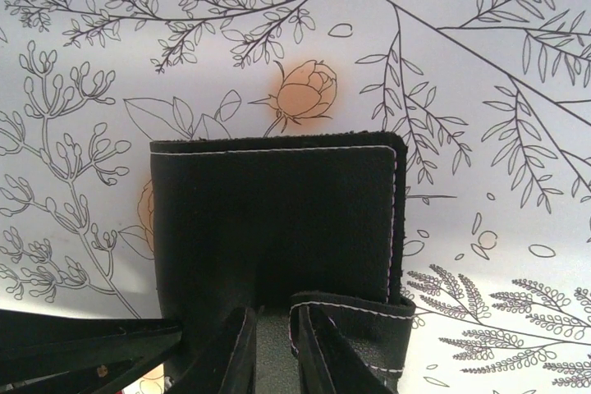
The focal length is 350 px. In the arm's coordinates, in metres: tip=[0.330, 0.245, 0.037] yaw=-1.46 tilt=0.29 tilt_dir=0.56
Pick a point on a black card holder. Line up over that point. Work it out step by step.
Black card holder: pixel (279, 208)
Where the gripper would land: (288, 303)
Gap right in the picture: about -0.003 m
Gap up in the picture: about 0.029 m
Picture right, in the arm's axes = (cos(yaw), sin(yaw)) = (cos(-1.46), sin(-1.46)) = (0.111, -0.994)
Picture up, in the arm's axes = (-sin(yaw), cos(yaw)) = (0.994, 0.111)
Move = gap right * picture right + gap up * picture up = -0.003 * (0.111, -0.994) + 0.029 * (0.994, 0.111) = (0.028, 0.006) m
Goal = tip + move = (0.330, 0.245) + (0.028, 0.006) = (0.358, 0.251) m
Distance to move = sqrt(0.028^2 + 0.006^2) = 0.029 m
Already lined up (within 0.02 m)? 0.029 >= 0.02, so no
